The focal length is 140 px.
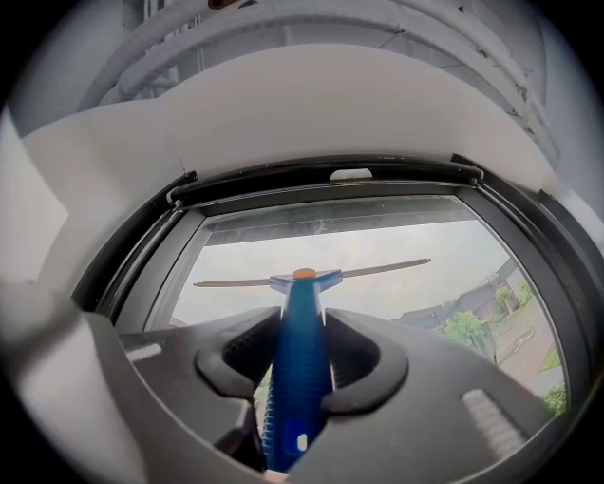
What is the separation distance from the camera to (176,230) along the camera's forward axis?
0.252 metres

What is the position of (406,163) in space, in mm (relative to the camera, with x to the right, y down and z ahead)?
(207, -155, 223)

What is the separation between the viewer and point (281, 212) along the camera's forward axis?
33.8 cm

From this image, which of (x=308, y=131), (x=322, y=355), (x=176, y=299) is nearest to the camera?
(x=322, y=355)

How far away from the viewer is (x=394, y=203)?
31.1cm

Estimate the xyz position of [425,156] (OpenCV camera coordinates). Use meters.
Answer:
(0.388, -0.267, 0.322)

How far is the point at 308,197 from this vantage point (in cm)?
32.8

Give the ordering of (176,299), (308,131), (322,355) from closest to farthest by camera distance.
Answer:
(322,355), (176,299), (308,131)

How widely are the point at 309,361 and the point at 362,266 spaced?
0.190 meters

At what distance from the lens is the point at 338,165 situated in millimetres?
231

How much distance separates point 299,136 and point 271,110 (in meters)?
0.094

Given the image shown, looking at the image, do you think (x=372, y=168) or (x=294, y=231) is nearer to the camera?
(x=372, y=168)

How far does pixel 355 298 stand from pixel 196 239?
0.369 m

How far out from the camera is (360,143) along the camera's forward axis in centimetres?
31.9

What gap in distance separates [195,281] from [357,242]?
1.096 ft

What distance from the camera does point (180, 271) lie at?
0.254 meters

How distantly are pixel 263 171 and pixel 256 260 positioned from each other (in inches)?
6.53

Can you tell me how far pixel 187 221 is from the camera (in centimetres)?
28.6

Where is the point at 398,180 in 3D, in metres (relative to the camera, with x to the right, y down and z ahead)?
(0.186, -0.119, 0.233)

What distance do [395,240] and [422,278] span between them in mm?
87

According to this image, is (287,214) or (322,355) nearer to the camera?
(322,355)

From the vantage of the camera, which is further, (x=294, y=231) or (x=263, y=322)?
(x=294, y=231)

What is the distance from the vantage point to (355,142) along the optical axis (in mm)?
318
